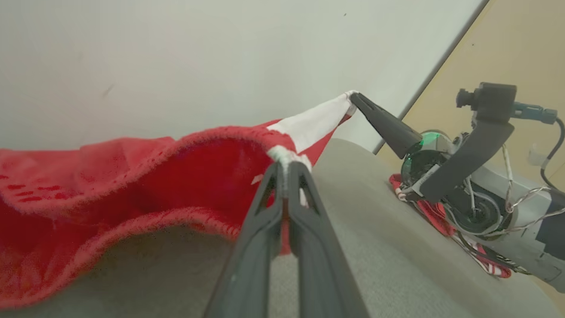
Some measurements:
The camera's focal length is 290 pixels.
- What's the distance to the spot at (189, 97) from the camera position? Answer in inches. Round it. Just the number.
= 15
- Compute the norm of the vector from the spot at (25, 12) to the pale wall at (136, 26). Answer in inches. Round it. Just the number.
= 4
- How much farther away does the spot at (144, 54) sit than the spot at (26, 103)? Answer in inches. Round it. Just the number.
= 2
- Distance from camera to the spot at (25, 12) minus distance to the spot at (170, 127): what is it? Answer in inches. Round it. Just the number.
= -7
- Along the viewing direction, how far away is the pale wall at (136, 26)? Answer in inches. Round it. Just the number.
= 11
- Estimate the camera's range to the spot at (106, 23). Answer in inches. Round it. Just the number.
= 10
